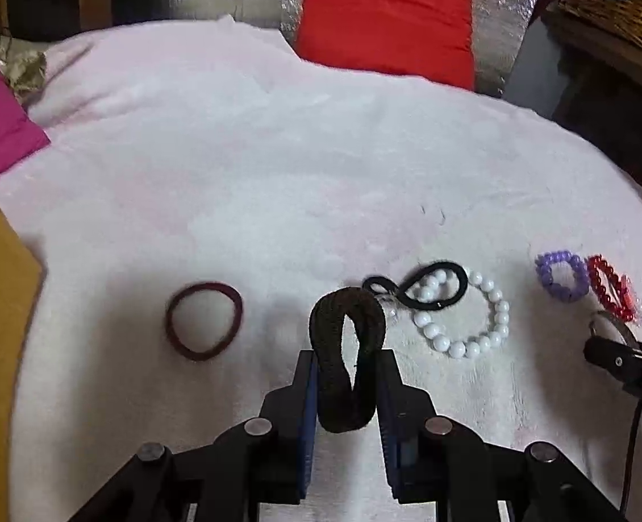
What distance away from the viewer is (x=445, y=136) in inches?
14.64

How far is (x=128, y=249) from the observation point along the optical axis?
0.697ft

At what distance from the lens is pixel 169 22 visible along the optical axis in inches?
18.13

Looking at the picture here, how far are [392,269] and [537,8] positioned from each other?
0.970m

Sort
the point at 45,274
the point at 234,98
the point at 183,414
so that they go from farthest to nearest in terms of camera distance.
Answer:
the point at 234,98 → the point at 45,274 → the point at 183,414

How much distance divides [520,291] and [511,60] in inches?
34.97

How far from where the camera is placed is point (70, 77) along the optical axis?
370mm

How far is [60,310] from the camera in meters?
0.171

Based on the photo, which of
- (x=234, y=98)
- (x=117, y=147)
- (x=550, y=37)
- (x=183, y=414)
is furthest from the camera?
(x=550, y=37)

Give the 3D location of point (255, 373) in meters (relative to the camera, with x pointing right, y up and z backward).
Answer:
(-0.033, -0.056, -0.168)

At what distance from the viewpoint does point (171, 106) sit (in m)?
0.384

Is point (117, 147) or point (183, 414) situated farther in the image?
point (117, 147)

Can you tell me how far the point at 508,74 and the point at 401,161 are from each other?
79.6cm

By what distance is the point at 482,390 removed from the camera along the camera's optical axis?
0.165 metres

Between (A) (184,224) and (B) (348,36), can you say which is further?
(B) (348,36)

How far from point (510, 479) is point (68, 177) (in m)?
0.378

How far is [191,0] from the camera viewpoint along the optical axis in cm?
68.7

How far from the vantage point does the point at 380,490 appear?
130 mm

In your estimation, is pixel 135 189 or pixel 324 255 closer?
pixel 324 255

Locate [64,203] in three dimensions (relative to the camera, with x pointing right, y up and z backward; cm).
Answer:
(-22.2, 5.1, -23.8)

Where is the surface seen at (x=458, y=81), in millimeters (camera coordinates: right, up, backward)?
(291, 391, -640)

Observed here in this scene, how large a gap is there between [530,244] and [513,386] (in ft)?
0.446

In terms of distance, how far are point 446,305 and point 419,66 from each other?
2.010ft
